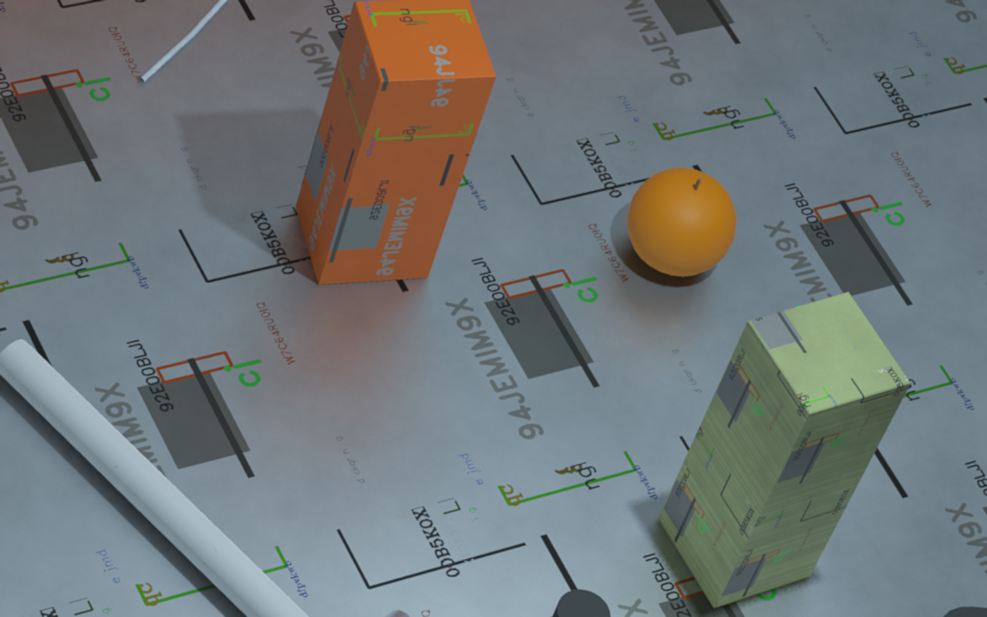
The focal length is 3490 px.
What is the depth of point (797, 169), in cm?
238.6
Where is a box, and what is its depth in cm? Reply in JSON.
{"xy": [782, 448], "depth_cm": 201.8}
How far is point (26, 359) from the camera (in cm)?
209.9
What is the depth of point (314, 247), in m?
2.22
